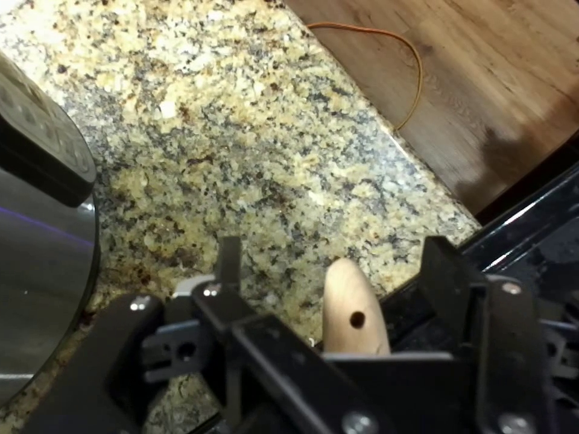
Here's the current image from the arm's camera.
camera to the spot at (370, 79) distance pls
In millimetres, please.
1326 mm.
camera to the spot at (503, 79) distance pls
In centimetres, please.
130.8 cm.
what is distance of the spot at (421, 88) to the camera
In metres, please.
1.311 m.
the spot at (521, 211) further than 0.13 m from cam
Yes.
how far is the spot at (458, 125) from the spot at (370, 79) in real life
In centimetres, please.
27.9 cm.
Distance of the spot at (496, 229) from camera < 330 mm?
Yes.
